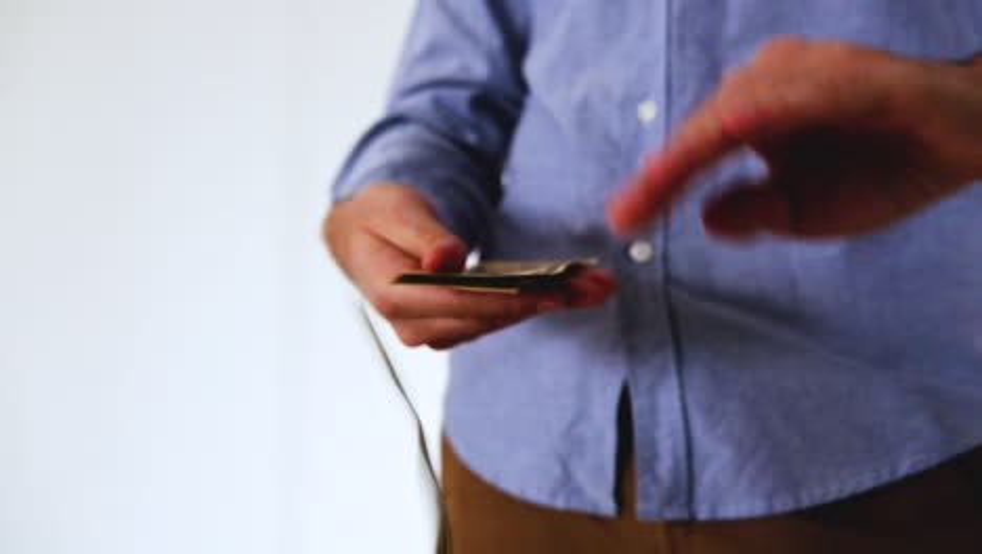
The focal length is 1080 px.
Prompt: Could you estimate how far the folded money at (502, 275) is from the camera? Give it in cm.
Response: 61 centimeters, roughly.

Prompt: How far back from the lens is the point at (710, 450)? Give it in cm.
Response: 69 centimeters.

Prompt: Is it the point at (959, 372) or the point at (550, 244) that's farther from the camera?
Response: The point at (550, 244) lies farther out.

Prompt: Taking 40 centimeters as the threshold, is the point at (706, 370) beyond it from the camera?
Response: Yes.

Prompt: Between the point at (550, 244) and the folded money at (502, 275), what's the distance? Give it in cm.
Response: 18 centimeters or so.

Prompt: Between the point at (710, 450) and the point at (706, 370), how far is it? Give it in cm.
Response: Around 5 centimeters, point to point.

